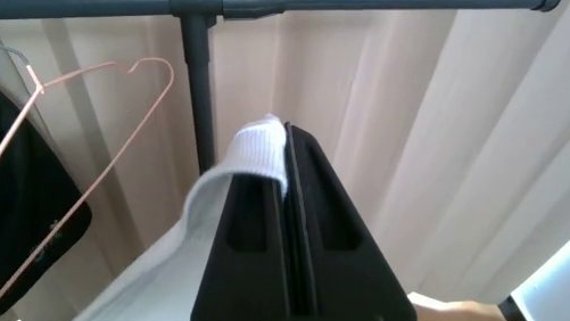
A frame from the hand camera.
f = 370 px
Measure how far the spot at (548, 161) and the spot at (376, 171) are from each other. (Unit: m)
About 0.401 meters apart.

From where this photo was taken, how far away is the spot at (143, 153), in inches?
28.5 inches.

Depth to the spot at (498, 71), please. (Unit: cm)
Estimated at 70.6 centimeters.

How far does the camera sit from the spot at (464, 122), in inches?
31.0 inches, roughly.

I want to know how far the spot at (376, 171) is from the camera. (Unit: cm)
Roughly 87.4 centimeters.

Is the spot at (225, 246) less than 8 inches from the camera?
Yes.

